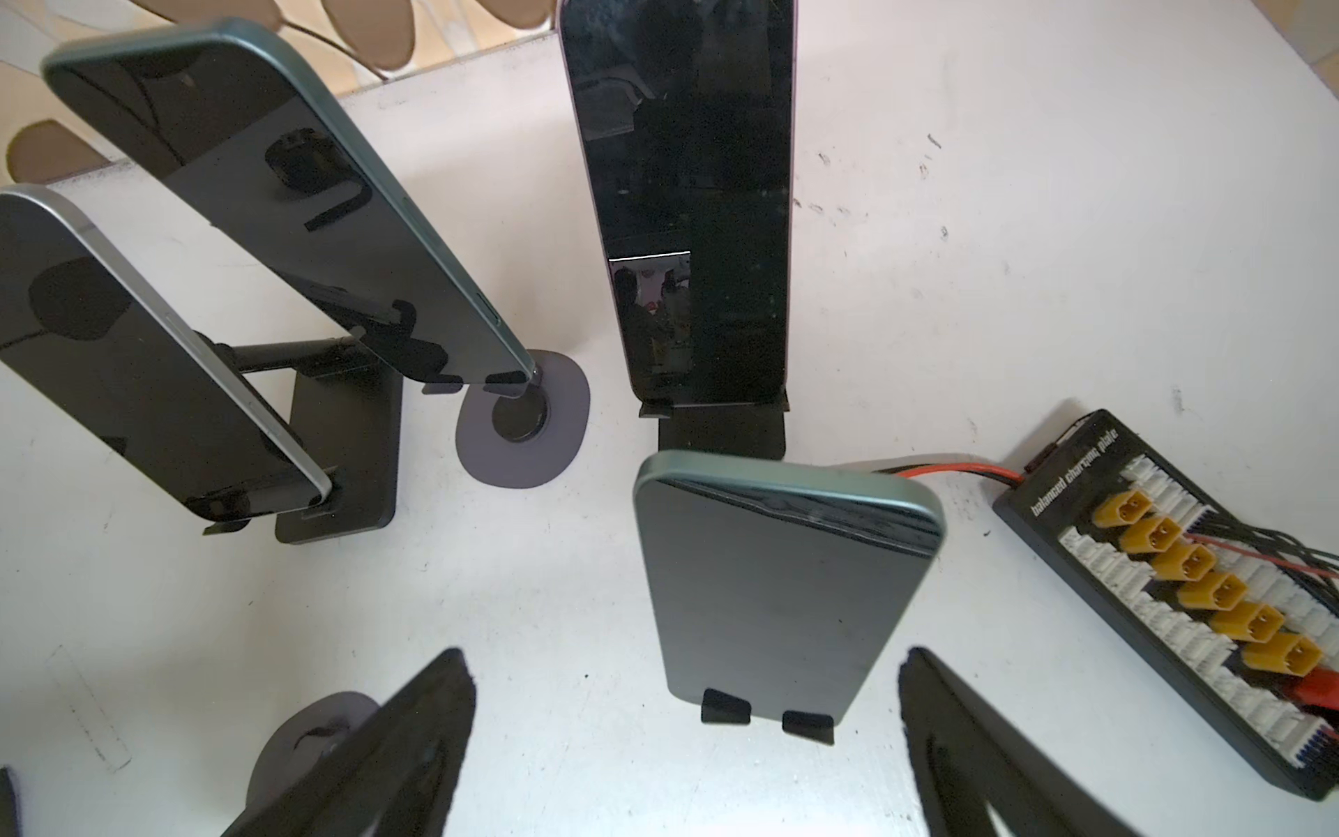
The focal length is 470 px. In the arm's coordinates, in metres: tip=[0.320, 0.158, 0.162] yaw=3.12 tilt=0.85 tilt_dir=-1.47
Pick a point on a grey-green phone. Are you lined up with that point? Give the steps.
Grey-green phone: at (778, 579)
Spot straight below the gripper: (708, 646)
Error right in the picture ≈ 0.022 m
Error up in the picture ≈ 0.017 m
Picture right, in the arm's axes = (cos(yaw), sin(yaw)) = (cos(3.12), sin(3.12)) = (-1.000, 0.022)
Picture up, in the arm's axes = (-sin(yaw), cos(yaw)) = (-0.022, -1.000)
Move = error right × picture right + error up × picture up = 0.022 × (-1.000, 0.022) + 0.017 × (-0.022, -1.000) = (-0.022, -0.017) m
Target = tip + move = (0.320, 0.158) + (-0.022, -0.017) = (0.298, 0.141) m
Distance to move = √((-0.022)² + (-0.017)²) = 0.028 m
Lined up (within 0.02 m)? 0.028 ≥ 0.02, so no
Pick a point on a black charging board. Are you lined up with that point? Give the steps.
Black charging board: at (1194, 602)
Spot straight below the gripper: (708, 646)
Error right in the picture ≈ 0.201 m
Error up in the picture ≈ 0.010 m
Picture right, in the arm's axes = (cos(yaw), sin(yaw)) = (cos(3.12), sin(3.12)) = (-1.000, 0.022)
Picture up, in the arm's axes = (-sin(yaw), cos(yaw)) = (-0.022, -1.000)
Move = error right × picture right + error up × picture up = 0.201 × (-1.000, 0.022) + 0.010 × (-0.022, -1.000) = (-0.201, -0.006) m
Target = tip + move = (0.320, 0.158) + (-0.201, -0.006) = (0.119, 0.152) m
Distance to move = √((-0.201)² + (-0.006)²) = 0.201 m
Lined up (within 0.02 m)? 0.201 ≥ 0.02, so no
